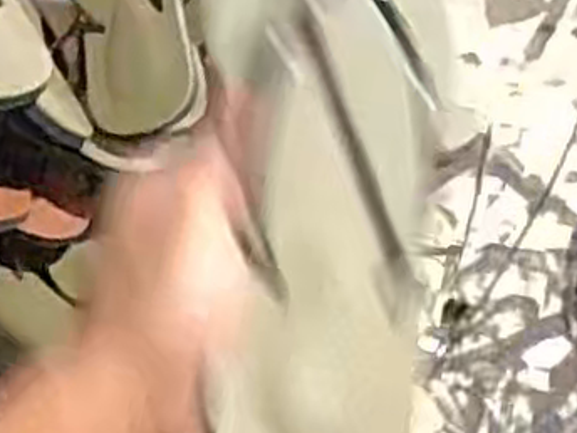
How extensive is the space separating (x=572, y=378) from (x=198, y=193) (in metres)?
0.467

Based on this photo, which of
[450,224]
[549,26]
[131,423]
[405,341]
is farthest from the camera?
[549,26]

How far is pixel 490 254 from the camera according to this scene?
0.842 meters

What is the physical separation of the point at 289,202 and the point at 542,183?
1.715 ft

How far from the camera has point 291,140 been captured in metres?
0.408

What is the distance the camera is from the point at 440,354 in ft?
2.561

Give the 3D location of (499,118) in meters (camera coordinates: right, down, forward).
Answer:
(0.167, -0.079, 0.927)

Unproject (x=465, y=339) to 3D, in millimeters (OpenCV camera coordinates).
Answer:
(120, 84, 794)

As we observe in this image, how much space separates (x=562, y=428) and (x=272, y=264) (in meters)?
0.421

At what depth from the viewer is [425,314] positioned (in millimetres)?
797

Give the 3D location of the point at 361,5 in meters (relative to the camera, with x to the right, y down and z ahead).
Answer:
(0.026, -0.077, 0.416)

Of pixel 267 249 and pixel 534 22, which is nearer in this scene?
pixel 267 249

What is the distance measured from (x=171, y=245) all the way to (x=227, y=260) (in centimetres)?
2.1

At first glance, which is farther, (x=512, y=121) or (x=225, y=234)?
(x=512, y=121)

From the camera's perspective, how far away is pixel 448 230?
849mm

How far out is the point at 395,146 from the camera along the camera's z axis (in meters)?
0.412

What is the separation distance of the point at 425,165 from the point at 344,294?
5.4 centimetres

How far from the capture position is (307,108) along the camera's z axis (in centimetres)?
41.4

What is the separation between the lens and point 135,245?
1.218 feet

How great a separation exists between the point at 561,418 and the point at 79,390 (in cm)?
47.9

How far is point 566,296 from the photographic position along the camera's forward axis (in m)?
0.823

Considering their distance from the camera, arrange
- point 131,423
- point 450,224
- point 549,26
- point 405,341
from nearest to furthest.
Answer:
point 131,423
point 405,341
point 450,224
point 549,26

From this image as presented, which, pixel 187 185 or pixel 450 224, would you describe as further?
pixel 450 224
